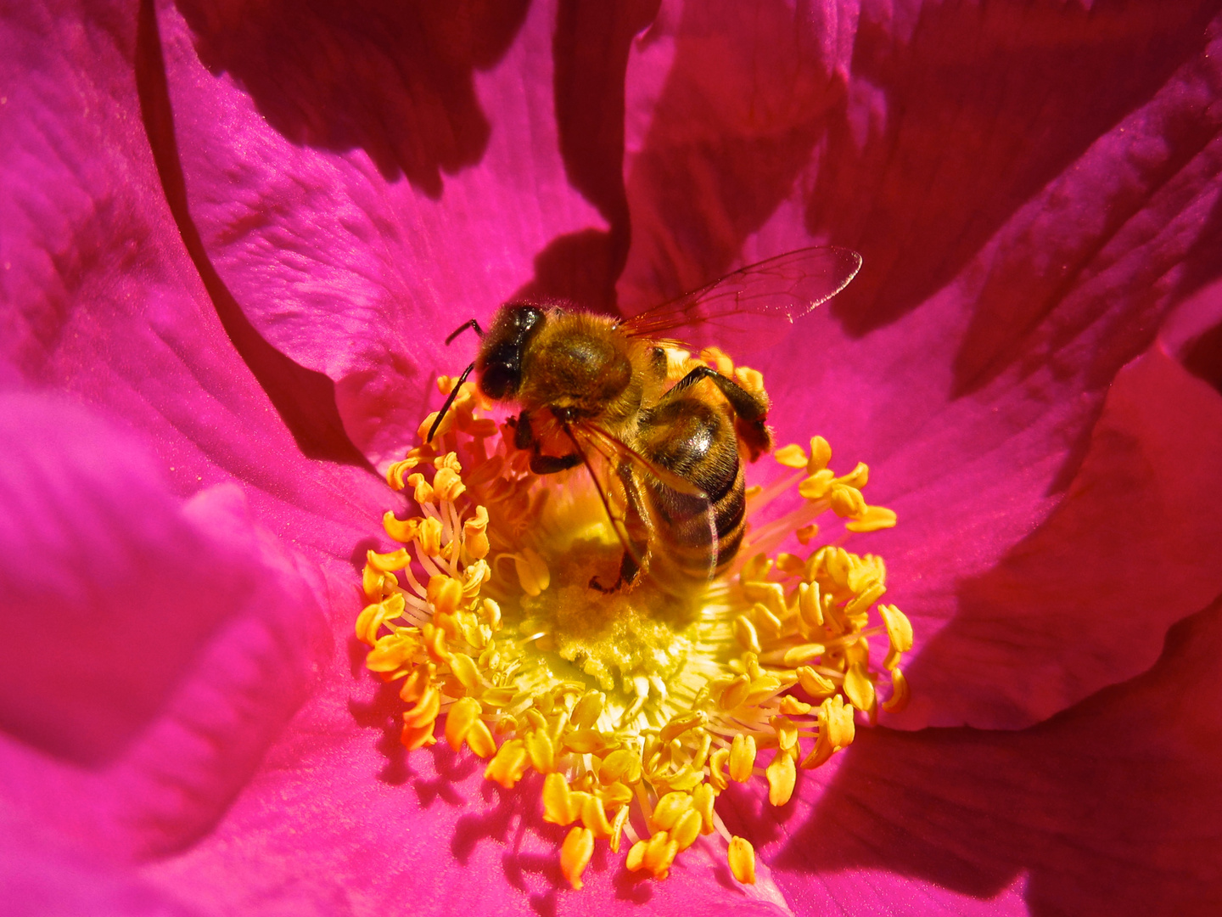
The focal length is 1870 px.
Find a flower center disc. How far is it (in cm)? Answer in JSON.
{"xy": [625, 647], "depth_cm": 7.3}
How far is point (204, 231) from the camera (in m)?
0.067
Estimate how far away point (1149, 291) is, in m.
0.070
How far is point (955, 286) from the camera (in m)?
0.074
